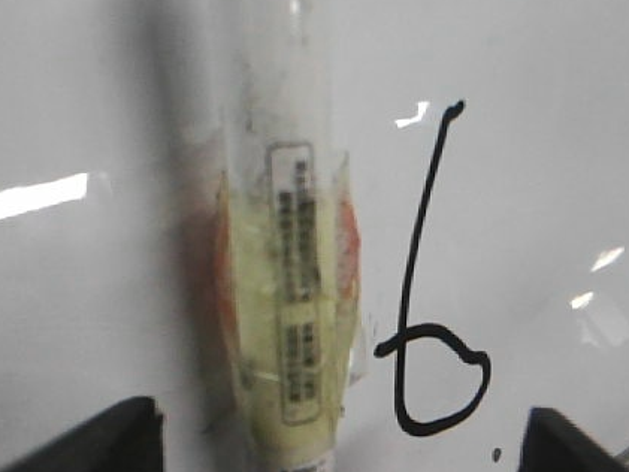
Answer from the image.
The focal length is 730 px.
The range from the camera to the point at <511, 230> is 17.5 centimeters.
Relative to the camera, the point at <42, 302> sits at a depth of 10.0 centimeters.
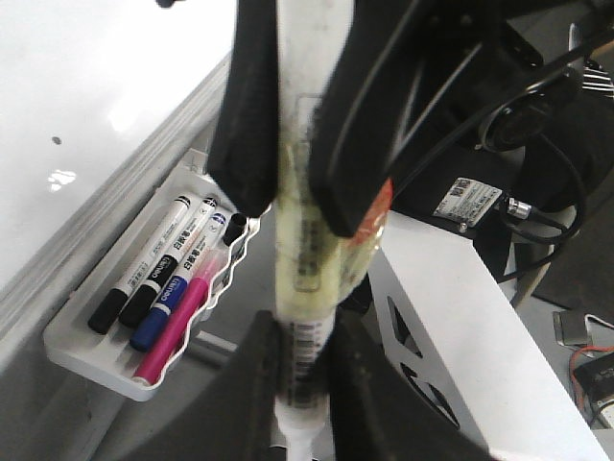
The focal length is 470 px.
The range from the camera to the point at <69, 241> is 19.9 centimeters.
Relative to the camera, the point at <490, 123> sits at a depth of 33.0 centimeters.
